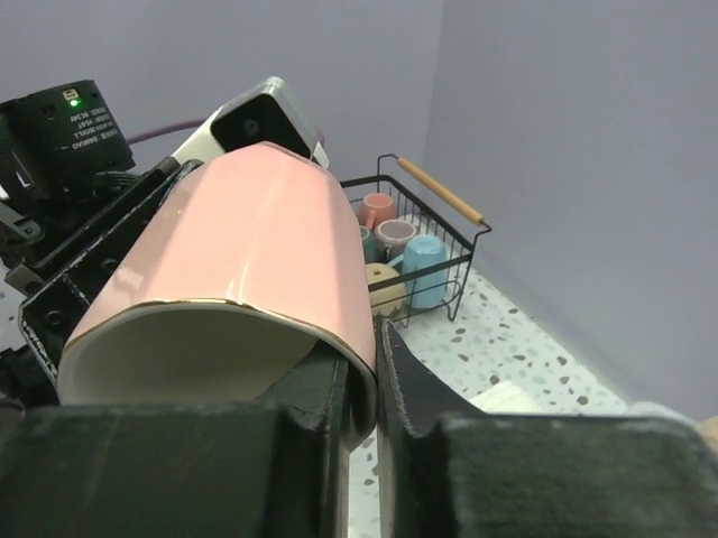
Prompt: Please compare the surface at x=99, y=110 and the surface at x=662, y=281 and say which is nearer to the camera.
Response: surface at x=99, y=110

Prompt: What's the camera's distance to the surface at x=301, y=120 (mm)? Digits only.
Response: 226

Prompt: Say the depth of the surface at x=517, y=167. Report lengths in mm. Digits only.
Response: 766

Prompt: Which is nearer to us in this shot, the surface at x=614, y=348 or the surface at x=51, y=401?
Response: surface at x=51, y=401

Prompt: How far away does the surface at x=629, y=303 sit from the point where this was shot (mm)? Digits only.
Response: 634

